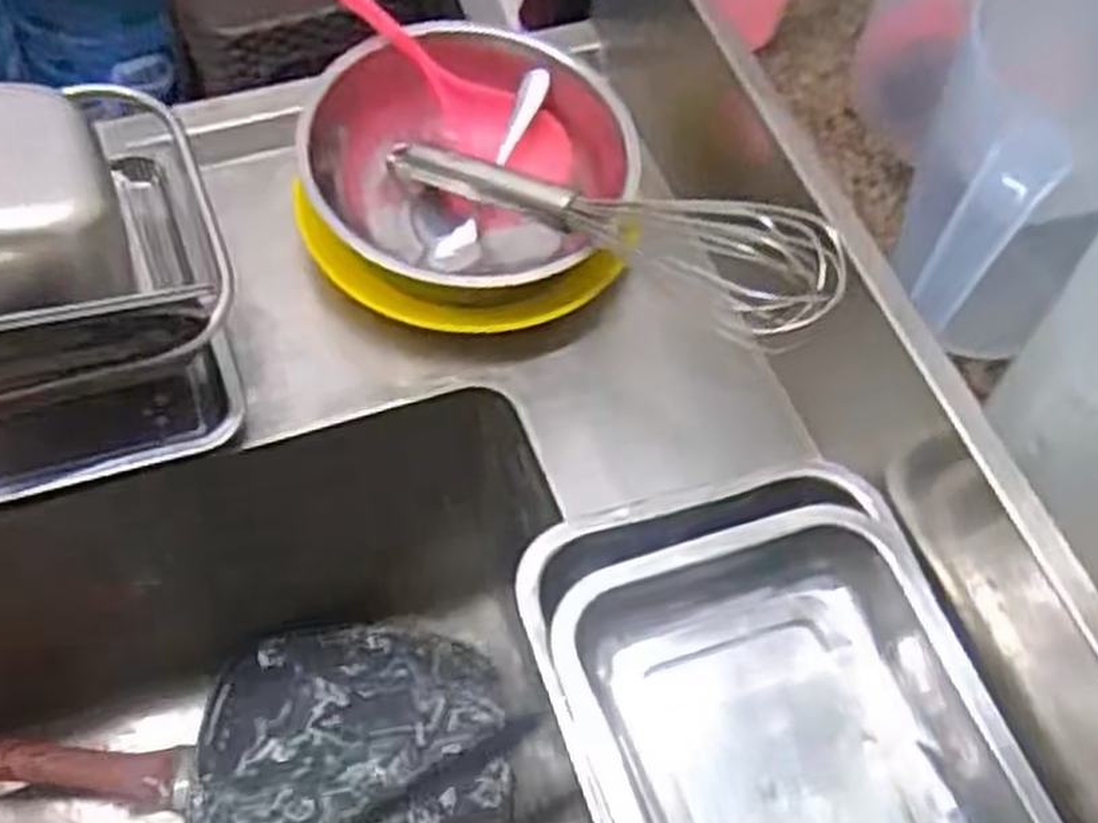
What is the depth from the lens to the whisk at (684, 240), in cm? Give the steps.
Edges: (393, 173), (844, 255)
Actual size across the line of sight ≈ 26.6 cm
Size in the image = √((844 - 393)² + (255 - 173)²) = 458 px
Focal length ≈ 1040 px
Distance from the camera = focal length × actual size / size in the image = 1040 × 26.6 / 458 = 60.4 cm
